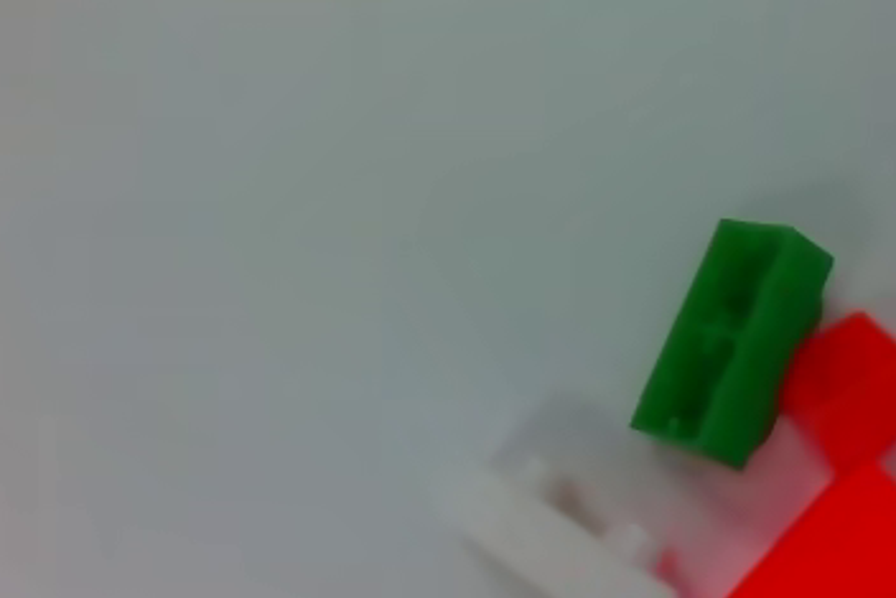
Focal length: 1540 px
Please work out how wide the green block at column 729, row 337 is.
16 mm
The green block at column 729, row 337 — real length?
32 mm
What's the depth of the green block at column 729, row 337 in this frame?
204 mm
